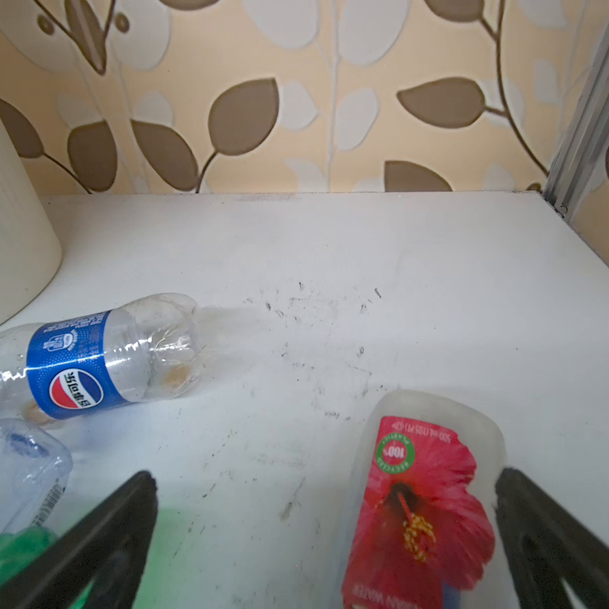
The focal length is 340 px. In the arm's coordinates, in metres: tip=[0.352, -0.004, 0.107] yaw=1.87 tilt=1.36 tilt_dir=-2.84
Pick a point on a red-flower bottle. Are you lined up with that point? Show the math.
Red-flower bottle: at (417, 554)
Where the gripper would land if lowered straight down: (323, 593)
Offset right in the picture: about 0.031 m
Offset up in the picture: about -0.005 m (as if seen from straight overhead; perspective puts the point's pixel above the landing spot)
Picture right, in the arm's axes = (cos(yaw), sin(yaw)) = (cos(1.87), sin(1.87)) = (-0.295, 0.956)
Picture up, in the arm's axes = (-sin(yaw), cos(yaw)) = (-0.956, -0.295)
Move = offset right * picture right + offset up * picture up = 0.031 * (-0.295, 0.956) + (-0.005) * (-0.956, -0.295) = (-0.004, 0.031) m
Target = tip + move = (0.352, -0.004) + (-0.004, 0.031) = (0.348, 0.027) m
Length of the move = sqrt((-0.004)^2 + 0.031^2) = 0.031 m
Lined up (within 0.02 m)? 0.031 >= 0.02, so no
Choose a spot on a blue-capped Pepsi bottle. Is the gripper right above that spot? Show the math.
Blue-capped Pepsi bottle: at (45, 373)
Where the gripper would land if lowered straight down: (323, 593)
Offset right in the picture: about -0.154 m
Offset up in the picture: about 0.081 m
Picture right, in the arm's axes = (cos(yaw), sin(yaw)) = (cos(1.87), sin(1.87)) = (-0.295, 0.956)
Picture up, in the arm's axes = (-sin(yaw), cos(yaw)) = (-0.956, -0.295)
Move = offset right * picture right + offset up * picture up = -0.154 * (-0.295, 0.956) + 0.081 * (-0.956, -0.295) = (-0.032, -0.171) m
Target = tip + move = (0.352, -0.004) + (-0.032, -0.171) = (0.320, -0.175) m
Length of the move = sqrt((-0.032)^2 + (-0.171)^2) = 0.174 m
Lined up (within 0.02 m)? 0.174 >= 0.02, so no
